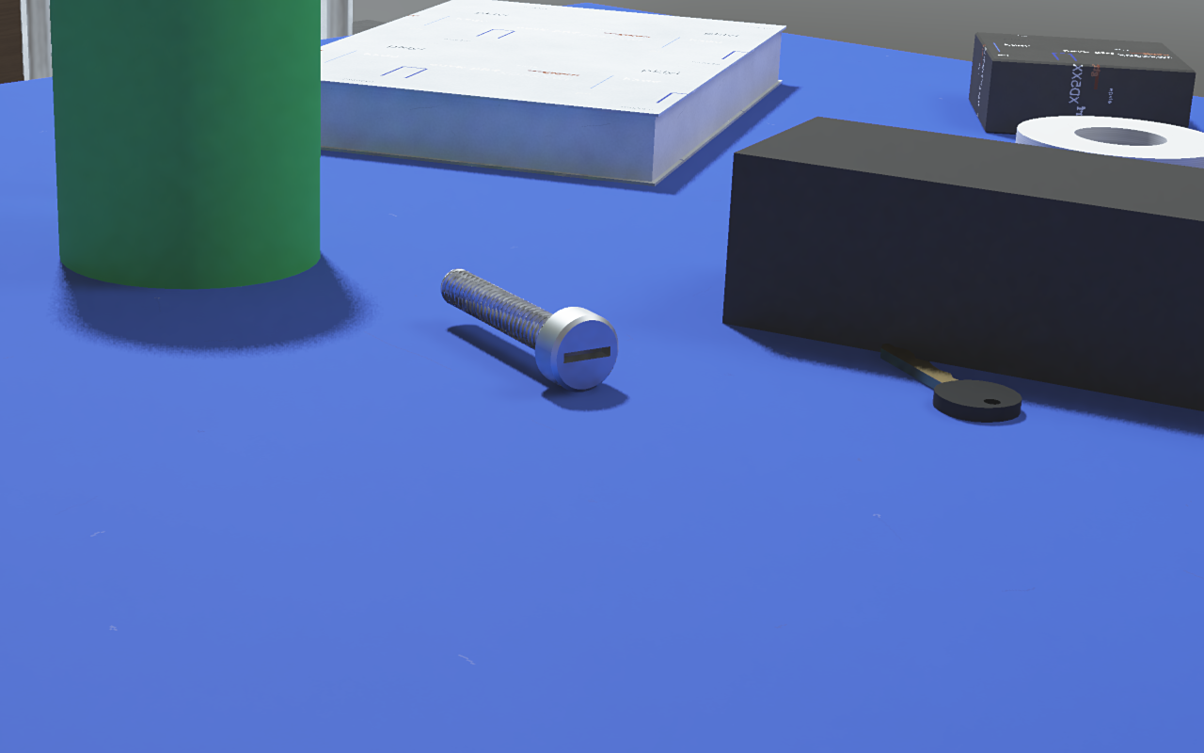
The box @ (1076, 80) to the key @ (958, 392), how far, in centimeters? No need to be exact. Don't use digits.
Thirty-five centimetres.
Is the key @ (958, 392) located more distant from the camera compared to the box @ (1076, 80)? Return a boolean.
False
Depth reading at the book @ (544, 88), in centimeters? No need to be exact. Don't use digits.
Seventy-two centimetres.
